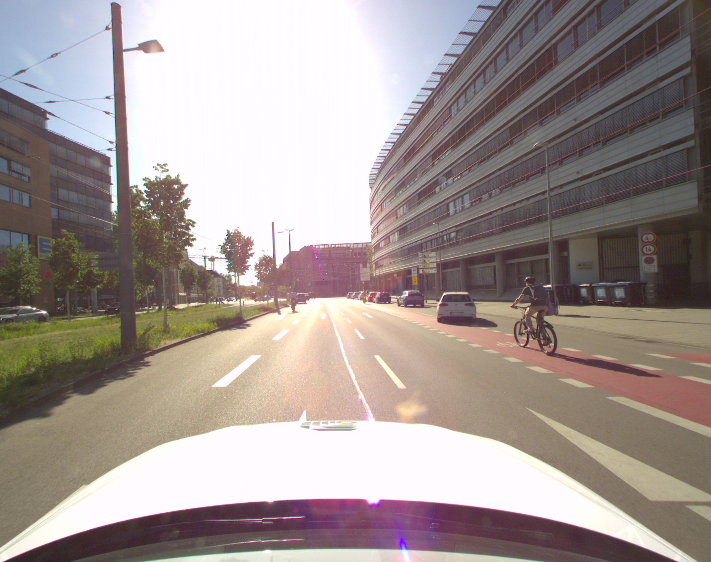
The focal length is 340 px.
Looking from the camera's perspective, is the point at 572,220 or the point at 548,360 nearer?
the point at 548,360

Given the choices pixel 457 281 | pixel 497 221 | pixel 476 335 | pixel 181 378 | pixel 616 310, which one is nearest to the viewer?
pixel 181 378

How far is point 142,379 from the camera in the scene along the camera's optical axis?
234 inches

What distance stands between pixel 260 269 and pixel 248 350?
26.7 m

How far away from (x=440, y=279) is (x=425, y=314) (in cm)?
2262

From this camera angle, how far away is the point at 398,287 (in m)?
59.0

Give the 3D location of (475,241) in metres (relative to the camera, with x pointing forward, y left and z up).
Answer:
(33.62, -11.06, 3.57)

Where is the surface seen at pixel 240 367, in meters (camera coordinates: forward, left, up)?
(7.07, 2.46, -1.81)

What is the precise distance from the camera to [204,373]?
21.6 ft

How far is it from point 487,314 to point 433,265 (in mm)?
17199

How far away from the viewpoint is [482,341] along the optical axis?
10.4m

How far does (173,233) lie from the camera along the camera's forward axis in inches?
469

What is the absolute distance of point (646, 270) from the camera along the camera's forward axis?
19.6 metres

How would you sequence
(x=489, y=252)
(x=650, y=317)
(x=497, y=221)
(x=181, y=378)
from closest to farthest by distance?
(x=181, y=378) < (x=650, y=317) < (x=497, y=221) < (x=489, y=252)

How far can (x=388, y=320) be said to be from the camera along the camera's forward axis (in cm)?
1756

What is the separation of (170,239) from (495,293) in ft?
91.9

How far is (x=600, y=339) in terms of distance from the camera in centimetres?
1071

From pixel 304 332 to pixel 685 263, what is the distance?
992 inches

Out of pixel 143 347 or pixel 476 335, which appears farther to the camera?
pixel 476 335

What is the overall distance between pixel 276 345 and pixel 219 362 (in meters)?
2.70

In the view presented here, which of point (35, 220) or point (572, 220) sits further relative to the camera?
point (35, 220)

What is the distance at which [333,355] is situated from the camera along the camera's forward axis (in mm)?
8343

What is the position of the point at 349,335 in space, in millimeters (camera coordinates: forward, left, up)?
(12056, 283, -1916)
